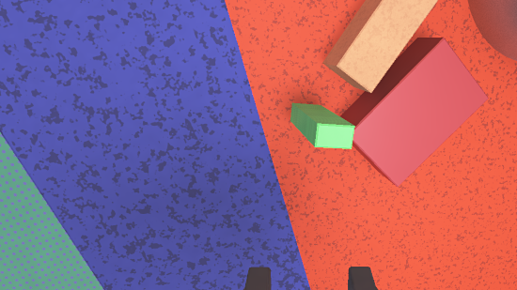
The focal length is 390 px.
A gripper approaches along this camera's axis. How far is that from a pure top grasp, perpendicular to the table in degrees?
About 15°.
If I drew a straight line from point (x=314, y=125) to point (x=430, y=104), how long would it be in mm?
About 85 millimeters.
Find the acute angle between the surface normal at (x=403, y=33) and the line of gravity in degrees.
About 0°.
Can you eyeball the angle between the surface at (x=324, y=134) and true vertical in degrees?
About 90°.
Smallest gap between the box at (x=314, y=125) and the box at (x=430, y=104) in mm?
About 9 millimeters.
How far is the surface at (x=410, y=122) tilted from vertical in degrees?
About 90°.
